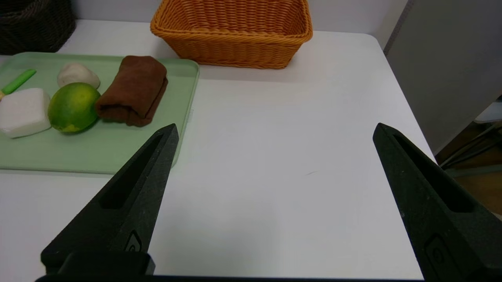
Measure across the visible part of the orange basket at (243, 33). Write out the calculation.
Actual size: about 27.1 cm
Edge pixels: (155, 34), (312, 34)
Size in pixels = 312 - 155 = 157 px
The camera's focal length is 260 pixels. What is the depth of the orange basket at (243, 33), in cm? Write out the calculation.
Distance = focal length * actual size / size in pixels = 260 * 27.1 / 157 = 44.9 cm
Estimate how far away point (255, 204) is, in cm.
34.1
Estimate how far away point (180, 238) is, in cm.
31.0
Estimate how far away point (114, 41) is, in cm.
56.7
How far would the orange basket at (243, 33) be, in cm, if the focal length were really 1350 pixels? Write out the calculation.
Distance = focal length * actual size / size in pixels = 1350 * 27.1 / 157 = 233.0 cm
